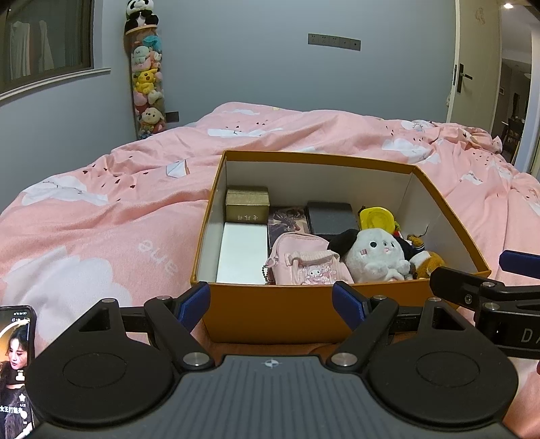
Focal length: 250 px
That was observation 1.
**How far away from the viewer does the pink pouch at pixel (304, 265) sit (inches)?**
10.4 inches or so.

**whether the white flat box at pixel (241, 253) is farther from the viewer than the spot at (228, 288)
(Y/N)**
Y.

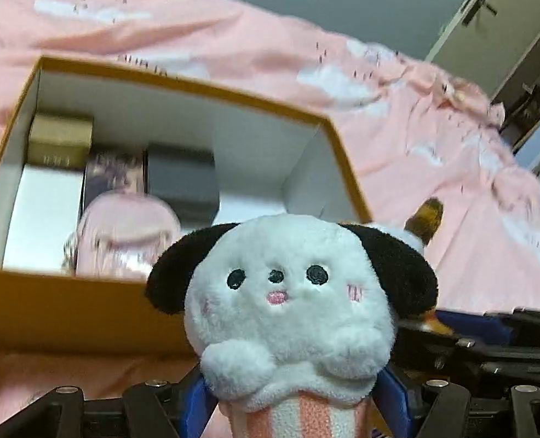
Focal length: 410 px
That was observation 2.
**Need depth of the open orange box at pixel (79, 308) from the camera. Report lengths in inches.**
It's roughly 8.7 inches from the lens.

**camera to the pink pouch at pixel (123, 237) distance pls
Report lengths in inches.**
Close to 11.1 inches.

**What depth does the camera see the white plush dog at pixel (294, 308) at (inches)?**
Close to 4.6 inches.

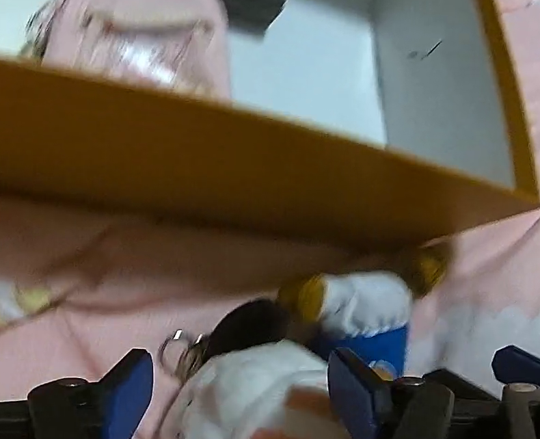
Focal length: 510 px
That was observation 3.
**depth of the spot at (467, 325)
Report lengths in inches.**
Maybe 10.3 inches.

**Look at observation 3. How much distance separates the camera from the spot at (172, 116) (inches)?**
The depth is 6.0 inches.

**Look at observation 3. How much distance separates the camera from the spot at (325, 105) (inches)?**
Roughly 12.7 inches from the viewpoint.

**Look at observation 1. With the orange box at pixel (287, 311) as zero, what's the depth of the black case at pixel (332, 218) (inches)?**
The black case at pixel (332, 218) is farther by 6.1 inches.

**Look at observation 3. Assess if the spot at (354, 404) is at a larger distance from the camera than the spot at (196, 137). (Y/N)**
N.

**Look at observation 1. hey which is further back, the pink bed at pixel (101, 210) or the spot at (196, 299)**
The more distant is the pink bed at pixel (101, 210).

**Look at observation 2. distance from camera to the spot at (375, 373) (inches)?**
I'd say 4.5 inches.

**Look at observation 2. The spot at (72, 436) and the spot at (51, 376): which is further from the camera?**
The farther one is the spot at (51, 376).

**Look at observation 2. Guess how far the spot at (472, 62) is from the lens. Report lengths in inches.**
It's roughly 79.7 inches from the lens.

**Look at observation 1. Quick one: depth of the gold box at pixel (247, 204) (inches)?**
The gold box at pixel (247, 204) sits about 13.1 inches away.

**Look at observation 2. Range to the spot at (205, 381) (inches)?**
4.5 inches from the camera.

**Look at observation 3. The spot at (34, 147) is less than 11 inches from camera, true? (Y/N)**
Y.

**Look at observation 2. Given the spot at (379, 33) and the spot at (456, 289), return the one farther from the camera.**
Farther: the spot at (379, 33)

